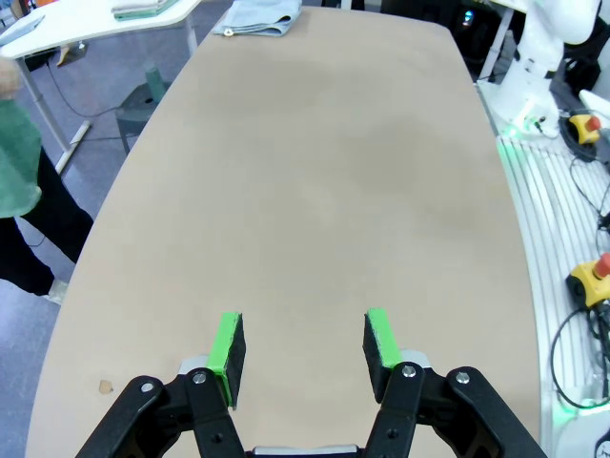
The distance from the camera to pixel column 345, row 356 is 13.6 in.
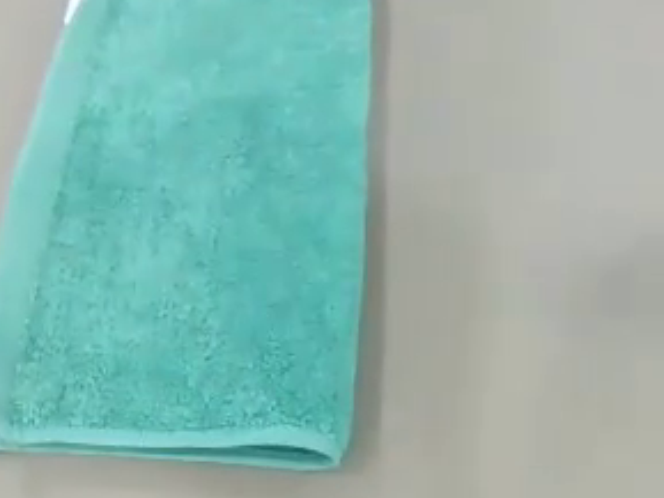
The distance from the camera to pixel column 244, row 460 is 13.1 in.
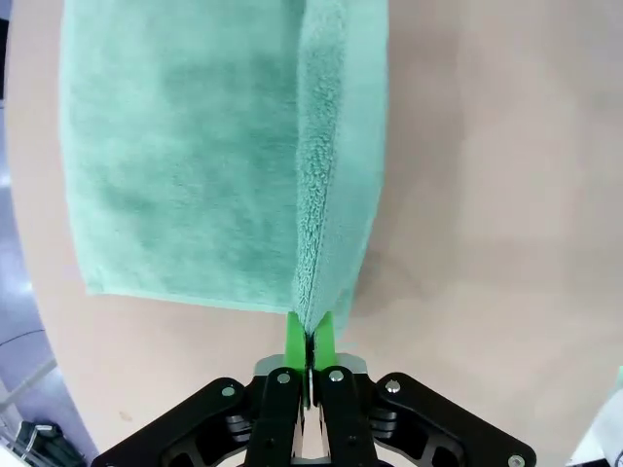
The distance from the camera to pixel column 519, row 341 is 8.6 in.
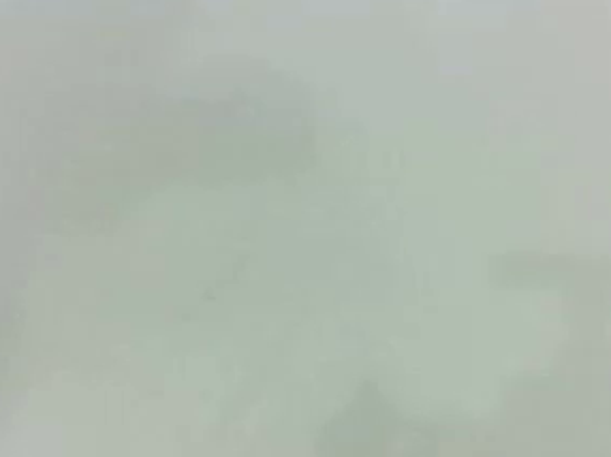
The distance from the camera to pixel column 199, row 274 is 12.5 in.
